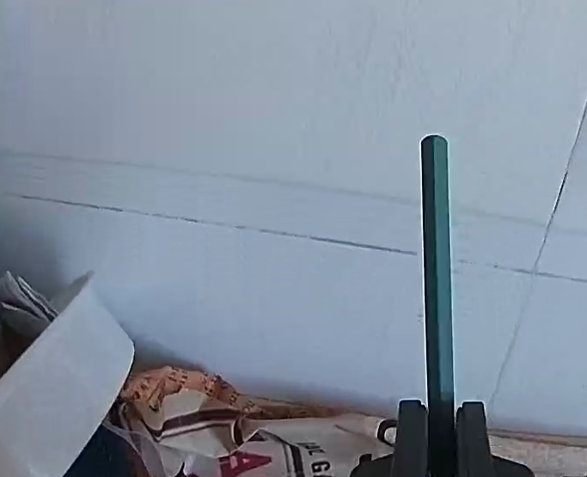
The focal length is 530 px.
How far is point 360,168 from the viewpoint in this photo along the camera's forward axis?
0.269 m

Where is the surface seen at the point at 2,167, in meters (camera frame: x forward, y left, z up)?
(0.318, 0.202, 0.050)

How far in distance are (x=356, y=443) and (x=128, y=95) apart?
0.248 metres

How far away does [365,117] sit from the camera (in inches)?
10.11

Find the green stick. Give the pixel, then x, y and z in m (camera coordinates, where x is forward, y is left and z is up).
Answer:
[437, 266], at (0.135, -0.038, -0.007)

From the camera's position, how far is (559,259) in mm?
265

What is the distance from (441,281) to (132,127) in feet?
0.705

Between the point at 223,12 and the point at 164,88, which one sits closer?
the point at 223,12

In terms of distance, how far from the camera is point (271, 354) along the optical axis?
0.337 metres

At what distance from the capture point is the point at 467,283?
0.285 meters

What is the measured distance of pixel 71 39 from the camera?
270 millimetres

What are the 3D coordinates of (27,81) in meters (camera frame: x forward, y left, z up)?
(0.287, 0.169, 0.096)

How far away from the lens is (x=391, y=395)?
0.330m

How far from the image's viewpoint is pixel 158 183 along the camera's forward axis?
0.299 meters

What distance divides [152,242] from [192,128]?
78mm

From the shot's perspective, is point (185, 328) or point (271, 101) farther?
point (185, 328)

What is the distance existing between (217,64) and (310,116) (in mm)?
57

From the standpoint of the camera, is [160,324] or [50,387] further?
[160,324]
